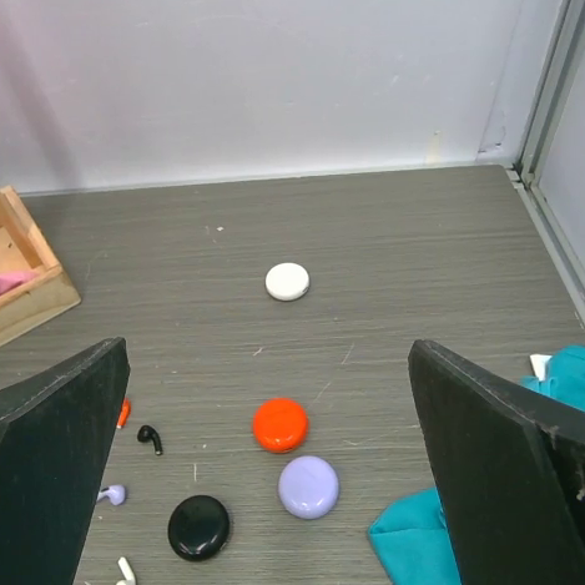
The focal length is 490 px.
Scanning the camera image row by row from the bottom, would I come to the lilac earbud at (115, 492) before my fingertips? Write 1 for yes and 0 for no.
1.
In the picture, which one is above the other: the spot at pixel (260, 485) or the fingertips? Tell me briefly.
The fingertips appear above the spot at pixel (260, 485) in the picture.
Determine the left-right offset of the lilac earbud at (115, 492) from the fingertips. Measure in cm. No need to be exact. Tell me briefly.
13 cm to the left, more or less.
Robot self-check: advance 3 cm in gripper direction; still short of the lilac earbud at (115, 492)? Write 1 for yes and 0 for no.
1
